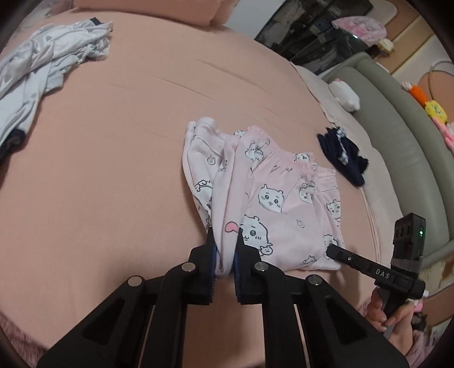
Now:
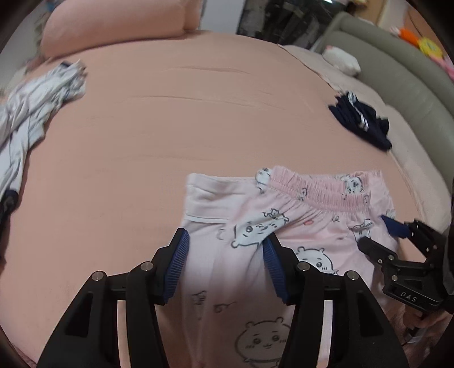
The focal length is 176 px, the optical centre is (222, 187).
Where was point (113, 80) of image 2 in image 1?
[137, 53]
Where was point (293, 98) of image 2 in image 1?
[288, 118]
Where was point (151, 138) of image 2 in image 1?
[166, 120]
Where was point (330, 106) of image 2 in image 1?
[318, 134]
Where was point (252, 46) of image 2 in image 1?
[266, 57]
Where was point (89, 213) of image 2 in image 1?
[100, 171]
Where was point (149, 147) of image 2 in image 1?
[163, 127]
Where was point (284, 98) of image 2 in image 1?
[281, 117]
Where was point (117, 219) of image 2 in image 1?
[127, 182]
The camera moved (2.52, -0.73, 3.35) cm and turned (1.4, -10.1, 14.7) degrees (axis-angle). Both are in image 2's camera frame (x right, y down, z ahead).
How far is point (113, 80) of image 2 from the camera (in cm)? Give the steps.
Same point in image 1: (137, 53)
Lens distortion: too large to triangulate
Depth by eye ≈ 23.5 cm
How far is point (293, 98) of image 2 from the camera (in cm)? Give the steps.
Same point in image 1: (288, 118)
Lens distortion: too large to triangulate
Depth by eye ≈ 31.2 cm
